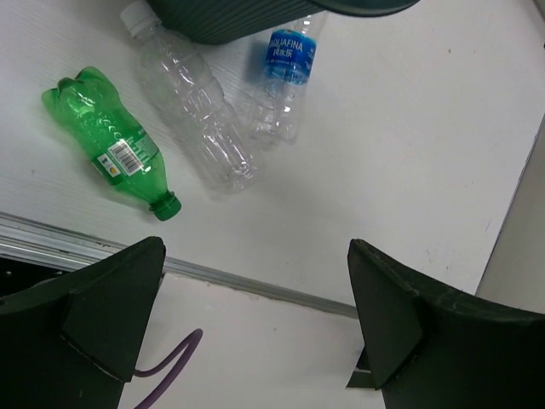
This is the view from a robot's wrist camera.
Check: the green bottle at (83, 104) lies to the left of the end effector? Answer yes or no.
Yes.
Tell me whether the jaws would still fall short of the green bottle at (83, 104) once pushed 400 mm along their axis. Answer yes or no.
No.
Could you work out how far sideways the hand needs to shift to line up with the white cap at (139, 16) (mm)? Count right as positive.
-117
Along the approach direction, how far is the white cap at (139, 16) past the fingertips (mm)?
257
